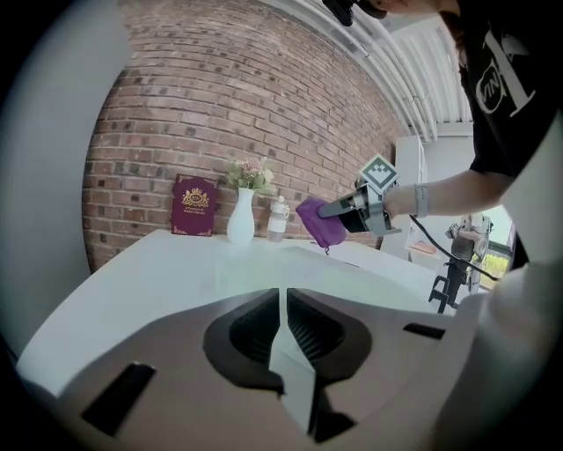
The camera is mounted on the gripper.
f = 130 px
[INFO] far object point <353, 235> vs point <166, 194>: point <353, 235>
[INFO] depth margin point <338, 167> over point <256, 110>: 0.29m
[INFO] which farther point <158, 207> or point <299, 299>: point <158, 207>
